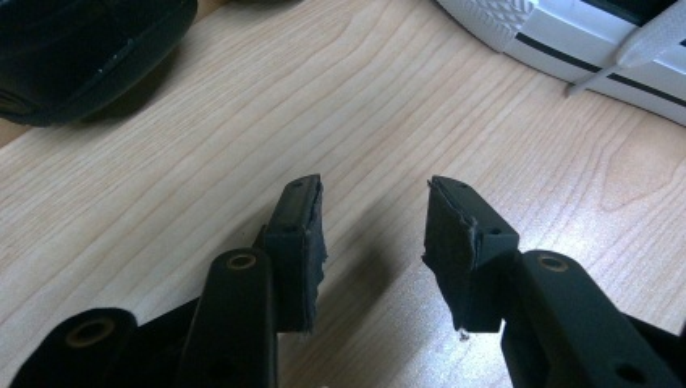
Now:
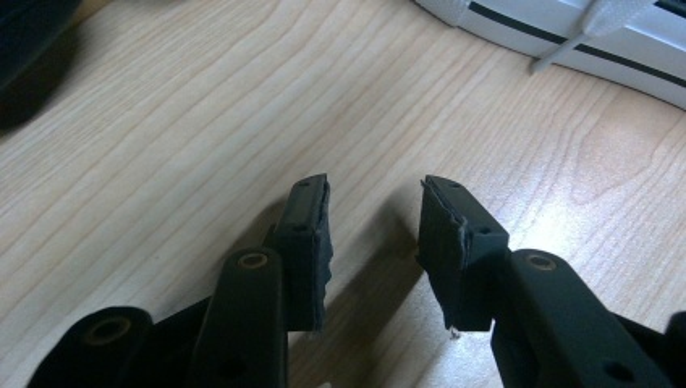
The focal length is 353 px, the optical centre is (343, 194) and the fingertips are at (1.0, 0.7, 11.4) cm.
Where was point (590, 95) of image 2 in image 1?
[619, 118]
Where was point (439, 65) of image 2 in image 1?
[486, 85]
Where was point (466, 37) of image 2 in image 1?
[510, 62]
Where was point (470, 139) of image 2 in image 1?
[512, 150]
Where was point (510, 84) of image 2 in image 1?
[548, 105]
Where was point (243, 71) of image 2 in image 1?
[318, 80]
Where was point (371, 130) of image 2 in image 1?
[427, 137]
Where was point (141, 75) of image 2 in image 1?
[231, 78]
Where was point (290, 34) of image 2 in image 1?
[358, 51]
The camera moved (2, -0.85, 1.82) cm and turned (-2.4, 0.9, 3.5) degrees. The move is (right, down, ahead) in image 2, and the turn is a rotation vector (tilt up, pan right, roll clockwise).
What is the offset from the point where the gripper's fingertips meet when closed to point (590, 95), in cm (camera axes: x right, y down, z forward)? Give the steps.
Match in image 1: (619, 118)
Lens distortion: small
Corrected for the turn = (619, 118) rotated by (2.4, -0.9, -3.5) degrees = (608, 87)
Shift in x = 608 - 590 = 18 px
Pixels from centre = 608 - 343 = 265 px
Depth = (focal length * move right - pixels from centre * move ahead) / shift = (353 * 2 - 265 * 1.82) / 18 = (706 - 482.3) / 18 = 223.7 / 18 = 12.4 cm
Right of the camera = (x - centre x) * depth / focal length = (590 - 343) * 12.4 / 353 = 8.7 cm
Down from the camera = (y - centre y) * depth / focal length = (95 - 194) * 12.4 / 353 = -3.5 cm
From the fingertips = (right, down, depth) - fingertips = (8.7, -3.5, 12.4) - (1.0, 0.7, 11.4) = (7.7, -4.2, 1.0) cm
Between the fingers? no
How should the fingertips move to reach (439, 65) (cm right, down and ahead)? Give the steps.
Match in image 1: (486, 85)
Lens distortion: small
Corrected for the turn = (486, 85) rotated by (2.4, -0.9, -3.5) degrees = (474, 61)
Shift in x = 474 - 439 = 35 px
Pixels from centre = 474 - 343 = 131 px
Depth = (focal length * move right - pixels from centre * move ahead) / shift = (353 * 2 - 131 * 1.82) / 35 = (706 - 238.42) / 35 = 467.58 / 35 = 13.4 cm
Right of the camera = (x - centre x) * depth / focal length = (439 - 343) * 13.4 / 353 = 3.6 cm
Down from the camera = (y - centre y) * depth / focal length = (65 - 194) * 13.4 / 353 = -4.9 cm
From the fingertips = (right, down, depth) - fingertips = (3.6, -4.9, 13.4) - (1.0, 0.7, 11.4) = (2.6, -5.6, 2.0) cm
Between the fingers? no
